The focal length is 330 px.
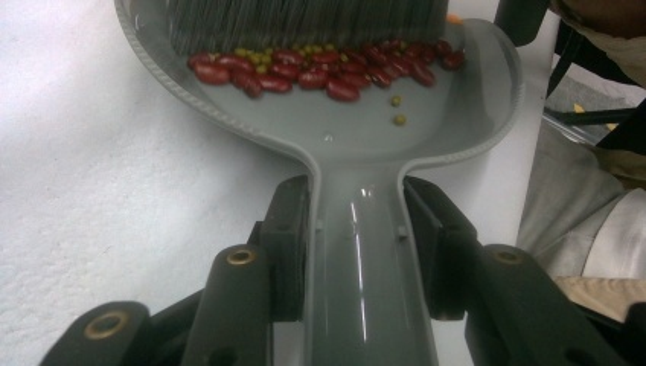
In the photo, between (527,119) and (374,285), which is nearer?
(374,285)

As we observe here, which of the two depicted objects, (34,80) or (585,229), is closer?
(34,80)

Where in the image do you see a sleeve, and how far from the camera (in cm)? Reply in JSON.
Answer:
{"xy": [587, 221], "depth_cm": 26.3}

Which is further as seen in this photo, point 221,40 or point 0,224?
point 221,40

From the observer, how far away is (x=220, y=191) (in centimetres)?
12.7

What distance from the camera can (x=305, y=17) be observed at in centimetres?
15.9

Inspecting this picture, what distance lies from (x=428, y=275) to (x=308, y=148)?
0.072 meters

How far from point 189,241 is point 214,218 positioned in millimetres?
12

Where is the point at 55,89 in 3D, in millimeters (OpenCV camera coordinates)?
(-106, -37, 130)

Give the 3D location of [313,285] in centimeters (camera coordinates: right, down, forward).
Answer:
(-0.2, 2.3, 7.5)

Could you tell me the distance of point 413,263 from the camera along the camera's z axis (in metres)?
0.078

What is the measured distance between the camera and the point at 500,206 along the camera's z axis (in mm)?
153

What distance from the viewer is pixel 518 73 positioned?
0.161 m

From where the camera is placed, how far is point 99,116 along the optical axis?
0.424 ft

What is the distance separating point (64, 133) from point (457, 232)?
139mm

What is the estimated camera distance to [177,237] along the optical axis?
0.115m

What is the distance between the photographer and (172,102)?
0.440ft
